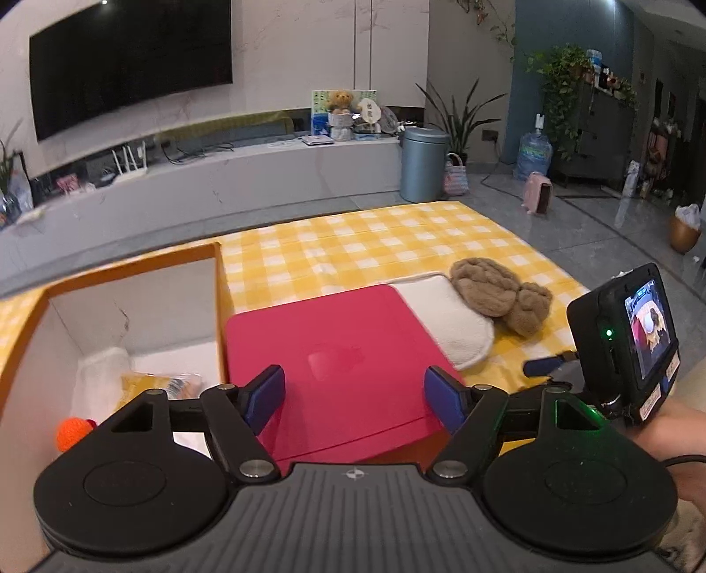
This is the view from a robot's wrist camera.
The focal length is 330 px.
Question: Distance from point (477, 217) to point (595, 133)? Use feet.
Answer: 8.3 feet

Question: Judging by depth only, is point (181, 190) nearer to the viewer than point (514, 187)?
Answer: yes

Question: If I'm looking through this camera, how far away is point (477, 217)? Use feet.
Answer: 2.0 feet

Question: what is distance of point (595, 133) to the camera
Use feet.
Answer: 6.4 feet

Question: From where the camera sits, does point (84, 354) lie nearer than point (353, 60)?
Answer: yes

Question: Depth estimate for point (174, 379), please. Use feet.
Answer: 0.9 feet

